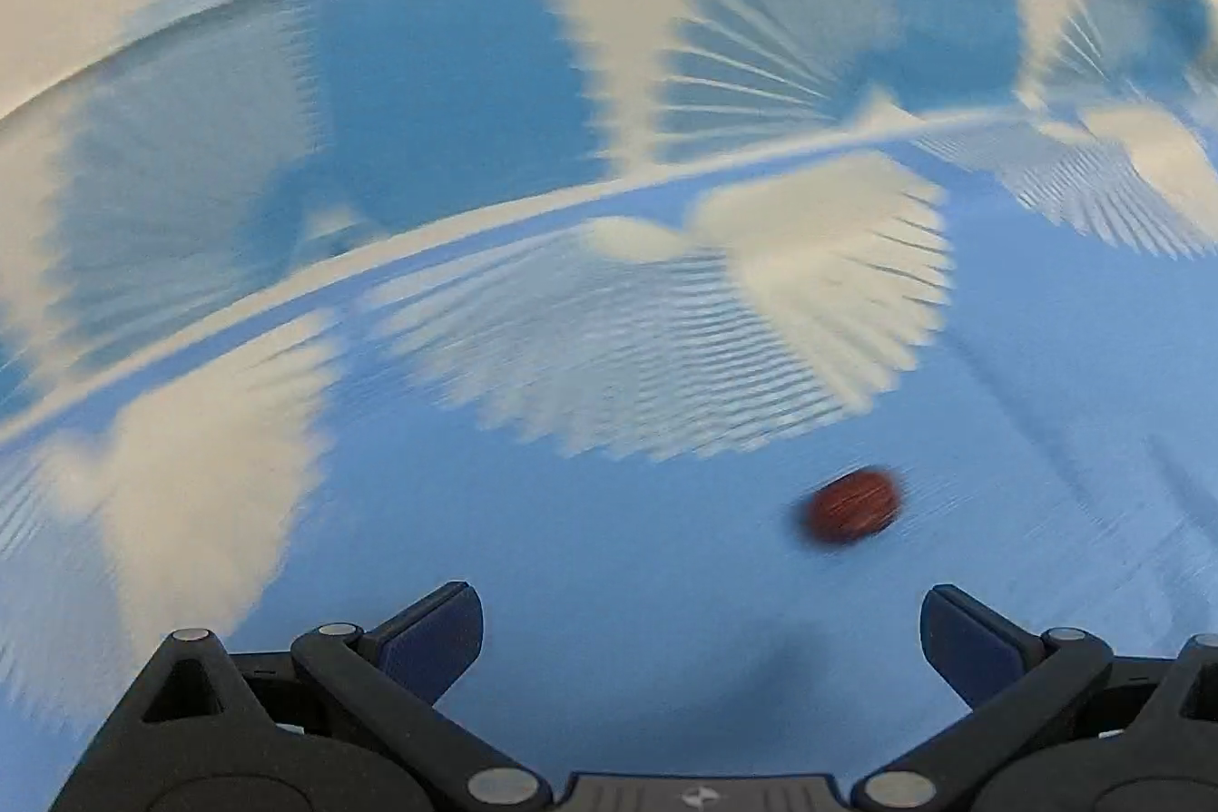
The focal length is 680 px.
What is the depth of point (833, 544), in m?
0.218
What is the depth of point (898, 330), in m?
0.273
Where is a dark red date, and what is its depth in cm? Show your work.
Location: (851, 506)
Endpoints: (801, 534), (898, 485)
Apparent span = √((898 - 801)² + (534 - 485)²) = 109 px
True span ≈ 3.6 cm
Distance from the camera = focal length × true span / apparent span = 680 × 3.6 / 109 = 22.5 cm
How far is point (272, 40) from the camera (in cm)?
18.9
